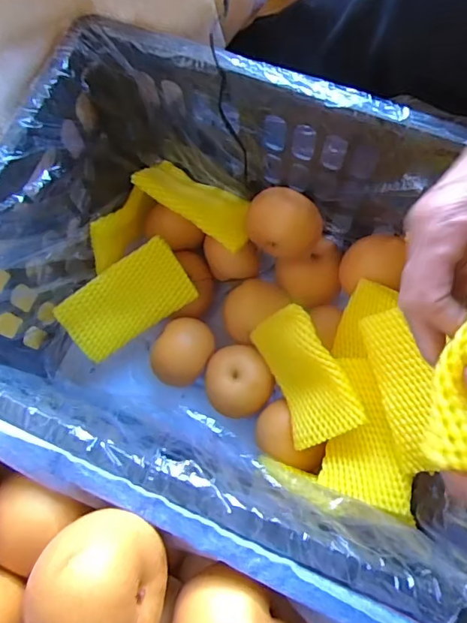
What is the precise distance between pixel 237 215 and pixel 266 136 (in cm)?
11.5

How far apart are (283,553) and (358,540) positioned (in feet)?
0.191

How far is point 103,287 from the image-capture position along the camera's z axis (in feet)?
1.769

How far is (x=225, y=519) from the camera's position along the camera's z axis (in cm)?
31.7

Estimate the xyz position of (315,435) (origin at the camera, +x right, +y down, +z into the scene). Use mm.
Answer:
(83, 126, 484)

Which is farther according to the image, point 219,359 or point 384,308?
point 219,359

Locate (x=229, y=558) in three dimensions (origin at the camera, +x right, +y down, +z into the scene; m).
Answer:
(-0.003, 0.159, 0.308)

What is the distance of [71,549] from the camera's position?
0.935 ft

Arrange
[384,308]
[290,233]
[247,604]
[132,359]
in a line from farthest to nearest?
[132,359] → [290,233] → [384,308] → [247,604]

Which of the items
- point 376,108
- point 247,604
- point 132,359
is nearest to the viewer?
point 247,604

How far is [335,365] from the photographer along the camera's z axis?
0.480 meters

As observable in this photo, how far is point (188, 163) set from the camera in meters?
0.569

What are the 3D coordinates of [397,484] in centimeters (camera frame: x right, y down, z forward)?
(15.2, 16.0, 44.3)

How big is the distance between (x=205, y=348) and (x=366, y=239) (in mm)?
221

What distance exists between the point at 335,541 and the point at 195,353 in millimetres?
282

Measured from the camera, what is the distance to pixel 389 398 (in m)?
0.450

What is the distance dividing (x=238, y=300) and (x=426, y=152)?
0.834 ft

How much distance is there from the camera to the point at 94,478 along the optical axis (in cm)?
32.3

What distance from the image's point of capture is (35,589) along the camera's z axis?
0.275 metres

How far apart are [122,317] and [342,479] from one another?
0.296m

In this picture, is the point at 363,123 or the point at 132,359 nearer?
the point at 363,123

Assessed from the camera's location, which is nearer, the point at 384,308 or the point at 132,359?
the point at 384,308

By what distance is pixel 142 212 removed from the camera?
563 millimetres
